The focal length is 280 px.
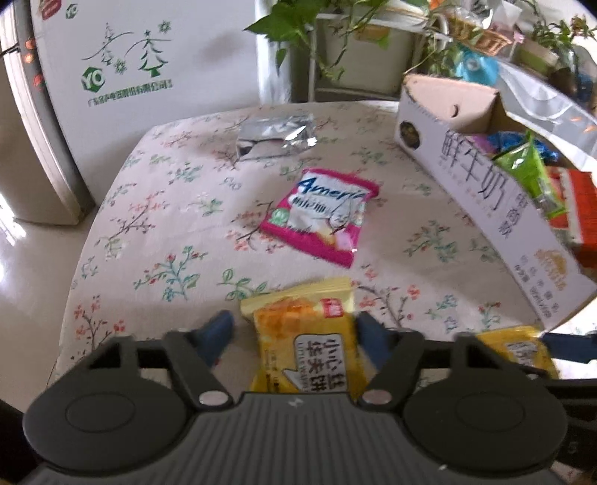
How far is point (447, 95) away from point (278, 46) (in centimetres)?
31.6

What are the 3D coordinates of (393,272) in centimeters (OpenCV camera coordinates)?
(6.7, 1.4, 18.3)

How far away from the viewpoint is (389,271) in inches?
7.23

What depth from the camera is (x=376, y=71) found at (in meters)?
0.550

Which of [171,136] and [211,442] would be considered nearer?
[211,442]

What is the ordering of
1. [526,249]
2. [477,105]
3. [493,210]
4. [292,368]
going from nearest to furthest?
[292,368]
[526,249]
[493,210]
[477,105]

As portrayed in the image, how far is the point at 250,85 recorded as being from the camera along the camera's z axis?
36.9 centimetres

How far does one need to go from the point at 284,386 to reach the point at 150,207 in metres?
0.198

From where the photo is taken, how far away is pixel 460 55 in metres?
0.300

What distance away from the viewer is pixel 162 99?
38.9cm

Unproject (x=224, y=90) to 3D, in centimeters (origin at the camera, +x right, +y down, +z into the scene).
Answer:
(-11.3, -25.4, 37.6)

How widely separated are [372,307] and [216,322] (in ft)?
0.313

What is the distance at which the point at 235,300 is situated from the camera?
17.0cm

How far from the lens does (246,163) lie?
0.272 meters

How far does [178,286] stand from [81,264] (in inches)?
4.15

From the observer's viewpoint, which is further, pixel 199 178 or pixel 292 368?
pixel 199 178

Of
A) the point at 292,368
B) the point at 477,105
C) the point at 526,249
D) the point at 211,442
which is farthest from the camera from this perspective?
the point at 477,105

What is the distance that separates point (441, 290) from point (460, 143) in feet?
0.438

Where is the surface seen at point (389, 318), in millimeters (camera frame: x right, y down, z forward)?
(58, 41, 161)

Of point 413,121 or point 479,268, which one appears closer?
point 479,268

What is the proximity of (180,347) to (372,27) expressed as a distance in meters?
0.485

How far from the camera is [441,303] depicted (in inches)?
6.57

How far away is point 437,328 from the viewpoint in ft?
0.511
